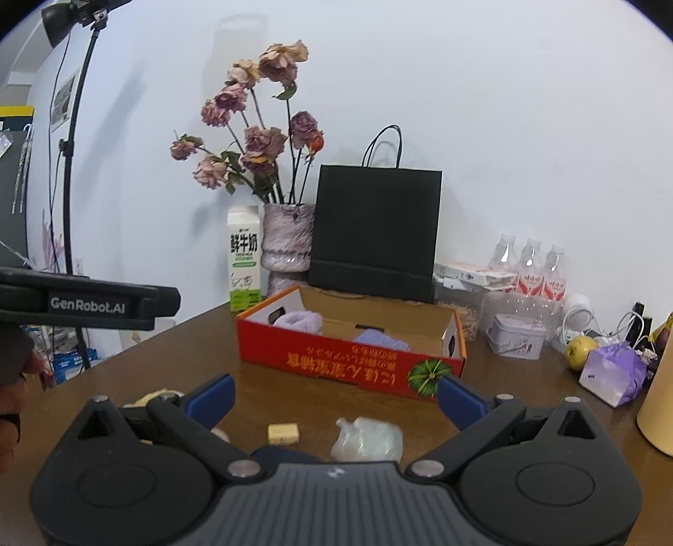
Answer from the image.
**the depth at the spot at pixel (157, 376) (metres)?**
0.397 meters

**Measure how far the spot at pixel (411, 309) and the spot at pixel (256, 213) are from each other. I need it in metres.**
0.393 meters

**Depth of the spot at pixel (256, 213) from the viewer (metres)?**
0.663 meters

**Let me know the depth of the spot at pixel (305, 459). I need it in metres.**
0.254 meters

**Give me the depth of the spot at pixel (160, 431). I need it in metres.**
0.073 meters

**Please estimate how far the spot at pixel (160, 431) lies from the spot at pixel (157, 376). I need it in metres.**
0.397 meters

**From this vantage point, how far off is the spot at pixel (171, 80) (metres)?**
0.769 meters

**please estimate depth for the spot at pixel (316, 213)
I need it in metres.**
0.628 meters

